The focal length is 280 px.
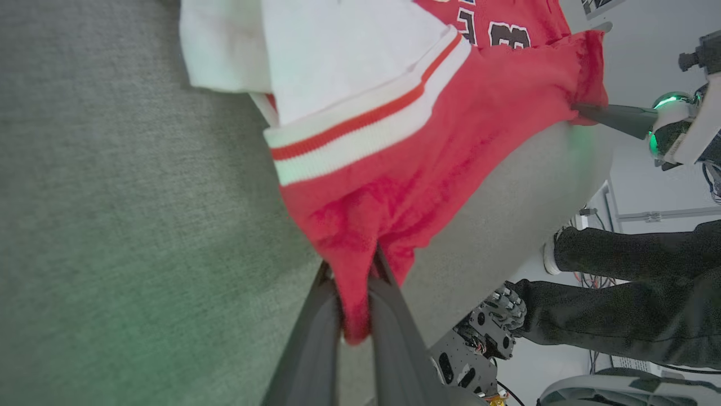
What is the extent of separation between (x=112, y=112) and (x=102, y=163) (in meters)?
0.019

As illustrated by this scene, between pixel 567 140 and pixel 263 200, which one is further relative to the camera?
pixel 567 140

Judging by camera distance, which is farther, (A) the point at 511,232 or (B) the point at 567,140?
(B) the point at 567,140

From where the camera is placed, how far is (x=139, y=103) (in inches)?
4.03

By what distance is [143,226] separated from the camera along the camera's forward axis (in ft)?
0.332

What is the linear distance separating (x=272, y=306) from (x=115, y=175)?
0.081 metres

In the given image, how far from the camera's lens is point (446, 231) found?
0.201 metres

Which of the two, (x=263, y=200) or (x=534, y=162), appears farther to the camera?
(x=534, y=162)

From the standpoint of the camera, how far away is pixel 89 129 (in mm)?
93

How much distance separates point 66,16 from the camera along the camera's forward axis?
90 millimetres

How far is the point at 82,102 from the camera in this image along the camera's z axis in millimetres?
93

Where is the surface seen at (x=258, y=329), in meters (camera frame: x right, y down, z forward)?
(-0.047, 0.052, 0.125)

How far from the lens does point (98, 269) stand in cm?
9.3

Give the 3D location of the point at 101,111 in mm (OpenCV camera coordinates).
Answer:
(-94, -37, 96)

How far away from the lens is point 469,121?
201mm

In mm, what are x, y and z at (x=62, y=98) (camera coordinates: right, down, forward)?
(-104, -40, 89)

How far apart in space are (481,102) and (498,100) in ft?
0.088

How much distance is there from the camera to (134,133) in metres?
0.101

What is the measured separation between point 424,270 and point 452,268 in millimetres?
30

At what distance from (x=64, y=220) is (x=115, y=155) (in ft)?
0.090

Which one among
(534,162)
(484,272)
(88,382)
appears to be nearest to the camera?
(88,382)

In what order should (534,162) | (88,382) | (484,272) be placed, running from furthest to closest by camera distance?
(534,162), (484,272), (88,382)

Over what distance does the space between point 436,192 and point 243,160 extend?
0.380 feet
